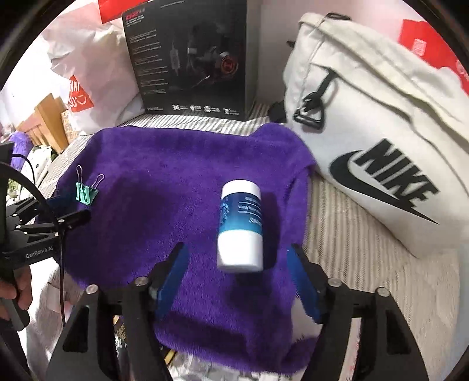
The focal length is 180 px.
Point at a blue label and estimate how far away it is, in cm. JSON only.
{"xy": [240, 225], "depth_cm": 13.4}
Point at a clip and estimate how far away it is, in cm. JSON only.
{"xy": [86, 193], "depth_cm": 17.8}
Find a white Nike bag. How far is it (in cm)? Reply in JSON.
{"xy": [381, 146], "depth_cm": 12.1}
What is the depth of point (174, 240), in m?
0.163
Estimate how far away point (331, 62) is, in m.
0.120
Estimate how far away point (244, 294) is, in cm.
13.5
